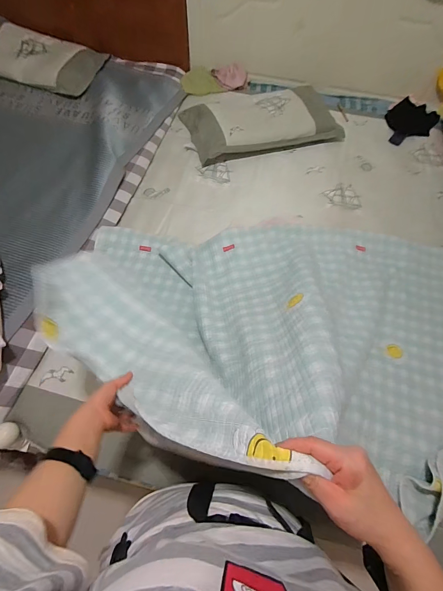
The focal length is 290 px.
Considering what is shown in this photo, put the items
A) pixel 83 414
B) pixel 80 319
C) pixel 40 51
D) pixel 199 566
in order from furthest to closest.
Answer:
pixel 40 51 > pixel 80 319 > pixel 83 414 > pixel 199 566

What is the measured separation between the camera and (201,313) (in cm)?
90.0

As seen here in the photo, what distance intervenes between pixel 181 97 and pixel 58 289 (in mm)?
1453

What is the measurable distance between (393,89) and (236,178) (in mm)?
1046

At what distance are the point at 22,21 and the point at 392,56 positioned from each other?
2146mm

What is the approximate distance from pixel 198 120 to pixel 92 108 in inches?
22.54

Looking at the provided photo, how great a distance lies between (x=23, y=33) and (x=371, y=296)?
7.650 ft

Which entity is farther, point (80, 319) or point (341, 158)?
point (341, 158)

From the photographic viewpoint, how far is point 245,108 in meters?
1.497

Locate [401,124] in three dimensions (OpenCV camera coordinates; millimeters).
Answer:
(1000, -948, 1627)

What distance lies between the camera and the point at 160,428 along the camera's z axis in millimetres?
444

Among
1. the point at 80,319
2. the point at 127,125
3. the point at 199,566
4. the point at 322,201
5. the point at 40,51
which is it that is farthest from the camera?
the point at 40,51

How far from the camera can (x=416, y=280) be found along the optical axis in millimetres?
1119

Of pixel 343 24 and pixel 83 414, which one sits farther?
pixel 343 24

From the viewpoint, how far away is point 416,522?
0.713 meters

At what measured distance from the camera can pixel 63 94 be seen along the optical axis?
5.292 feet

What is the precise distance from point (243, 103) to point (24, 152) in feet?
3.683

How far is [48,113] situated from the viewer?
5.058 ft

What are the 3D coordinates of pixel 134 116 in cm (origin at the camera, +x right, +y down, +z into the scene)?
(-45.2, -92.8, 151.6)

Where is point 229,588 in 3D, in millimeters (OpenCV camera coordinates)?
(6, 214, 214)

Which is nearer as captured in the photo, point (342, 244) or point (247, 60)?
point (342, 244)

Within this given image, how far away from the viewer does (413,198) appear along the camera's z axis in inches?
53.25

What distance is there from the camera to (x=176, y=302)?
1037mm
